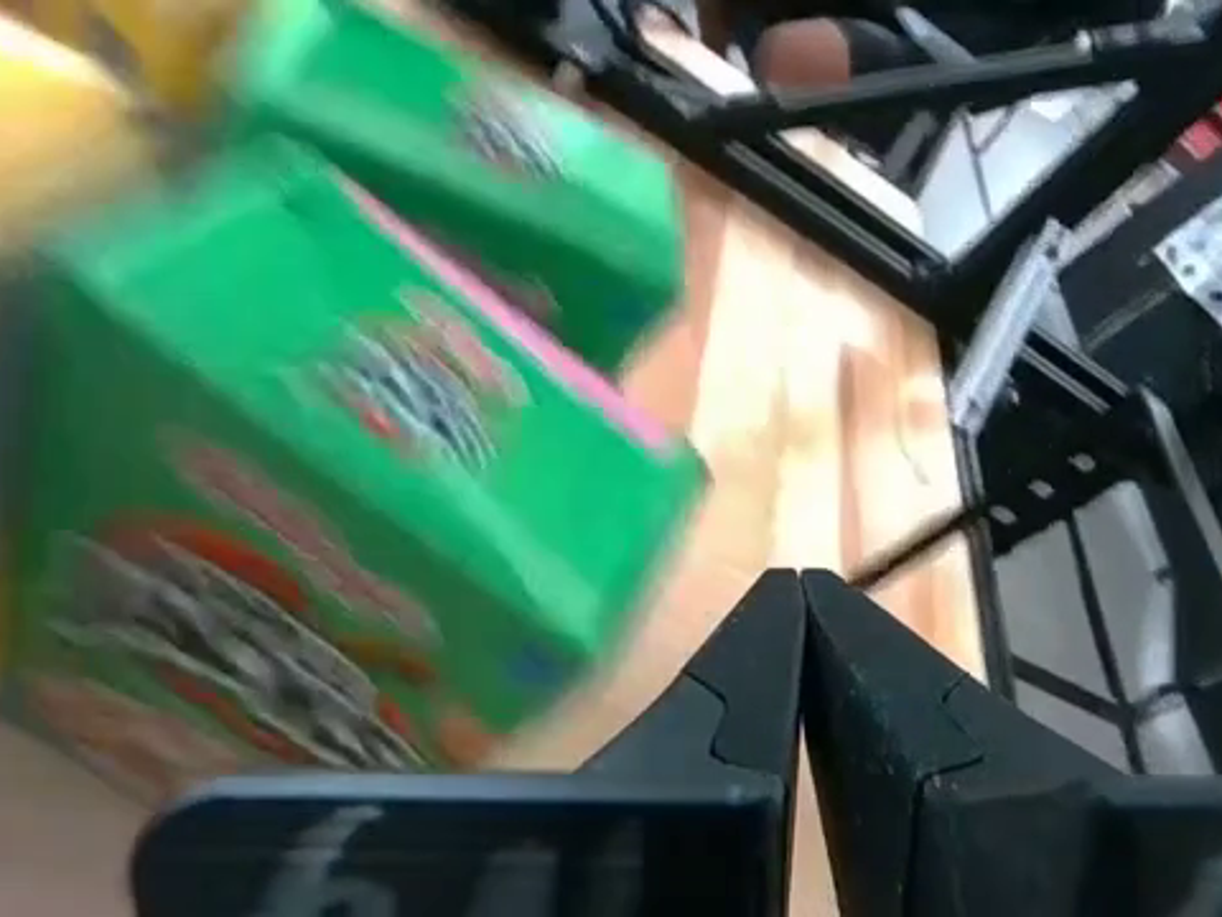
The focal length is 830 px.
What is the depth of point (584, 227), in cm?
13.7
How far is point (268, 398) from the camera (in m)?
0.088
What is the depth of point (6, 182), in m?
0.082
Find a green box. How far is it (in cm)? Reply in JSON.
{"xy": [360, 500], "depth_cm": 9.1}
